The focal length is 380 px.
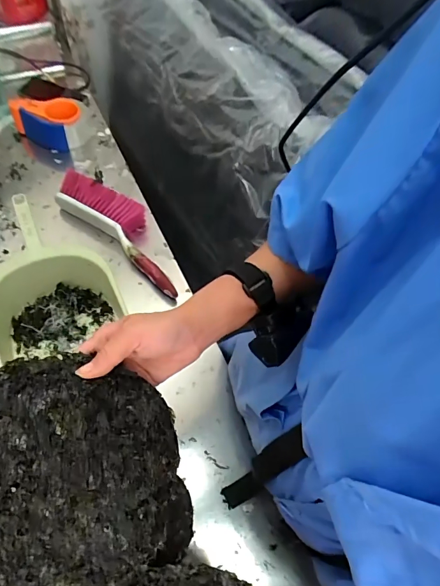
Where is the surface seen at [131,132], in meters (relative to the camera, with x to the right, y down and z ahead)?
(-0.233, -0.381, 1.029)

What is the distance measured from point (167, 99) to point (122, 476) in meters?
0.812

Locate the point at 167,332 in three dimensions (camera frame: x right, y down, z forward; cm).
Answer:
(-4.7, 3.7, 31.6)

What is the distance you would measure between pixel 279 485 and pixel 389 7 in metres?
0.930

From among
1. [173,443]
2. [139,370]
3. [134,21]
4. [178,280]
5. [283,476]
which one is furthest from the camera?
[134,21]

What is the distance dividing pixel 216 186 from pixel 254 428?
0.530 meters

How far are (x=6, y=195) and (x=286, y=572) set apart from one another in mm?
869

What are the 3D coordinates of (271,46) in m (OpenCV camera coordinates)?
(0.091, -0.481, 0.913)

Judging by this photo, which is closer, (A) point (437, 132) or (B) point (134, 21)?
(A) point (437, 132)

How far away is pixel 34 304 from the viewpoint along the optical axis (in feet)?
2.098

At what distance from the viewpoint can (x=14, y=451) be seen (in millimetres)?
265

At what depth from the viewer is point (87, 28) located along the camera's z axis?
3.761 feet

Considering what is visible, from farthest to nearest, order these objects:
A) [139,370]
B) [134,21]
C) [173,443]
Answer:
[134,21] > [139,370] > [173,443]

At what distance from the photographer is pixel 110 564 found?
0.245 meters

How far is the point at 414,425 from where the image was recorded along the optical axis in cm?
20.4

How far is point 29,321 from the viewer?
2.037ft

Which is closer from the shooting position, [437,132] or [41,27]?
[437,132]

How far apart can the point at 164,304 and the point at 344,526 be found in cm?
52.0

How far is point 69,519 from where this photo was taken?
0.253 meters

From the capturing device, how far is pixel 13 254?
0.723 metres

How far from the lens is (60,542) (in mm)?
244

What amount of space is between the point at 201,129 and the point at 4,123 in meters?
0.481
